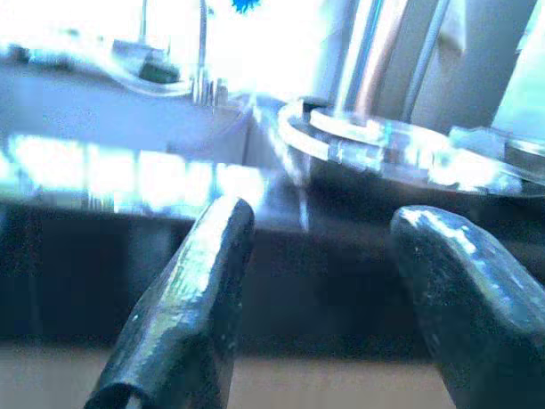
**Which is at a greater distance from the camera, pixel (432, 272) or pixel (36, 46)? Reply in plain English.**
Ranking pixel (432, 272) and pixel (36, 46) by depth, the farther comes out as pixel (36, 46).

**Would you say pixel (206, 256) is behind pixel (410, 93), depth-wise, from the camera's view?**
No

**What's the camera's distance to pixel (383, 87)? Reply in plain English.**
Pixel (383, 87) sits 48.8 cm from the camera.

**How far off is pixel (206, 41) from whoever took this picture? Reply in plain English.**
Along the camera's viewing axis, pixel (206, 41) is 64.0 cm out.

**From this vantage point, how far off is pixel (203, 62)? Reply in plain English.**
Pixel (203, 62) has a depth from the camera of 64.2 cm.

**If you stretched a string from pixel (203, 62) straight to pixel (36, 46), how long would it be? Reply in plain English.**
Taking depth into account, pixel (203, 62) and pixel (36, 46) are 27.1 cm apart.

